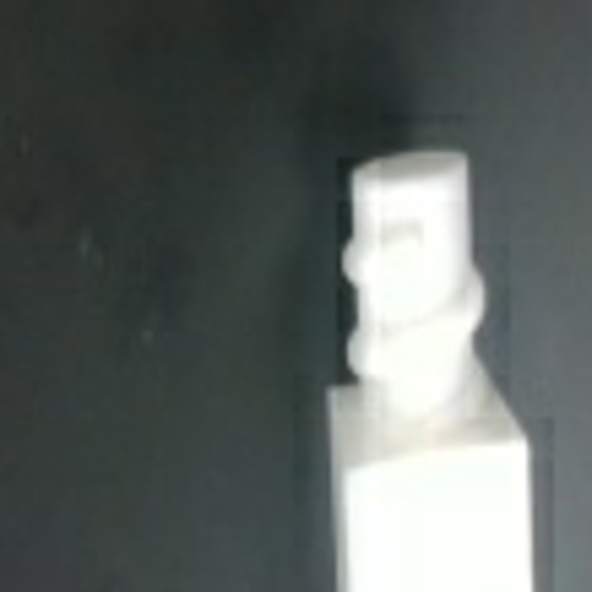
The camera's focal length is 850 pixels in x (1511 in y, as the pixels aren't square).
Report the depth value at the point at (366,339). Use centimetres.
15.1 cm
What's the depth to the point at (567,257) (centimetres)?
16.9 cm
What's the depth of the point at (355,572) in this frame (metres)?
0.144 m
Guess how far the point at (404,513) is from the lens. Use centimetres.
14.3 cm
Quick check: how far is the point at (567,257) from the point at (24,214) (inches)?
4.1 in
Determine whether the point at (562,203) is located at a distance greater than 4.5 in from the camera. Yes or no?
yes
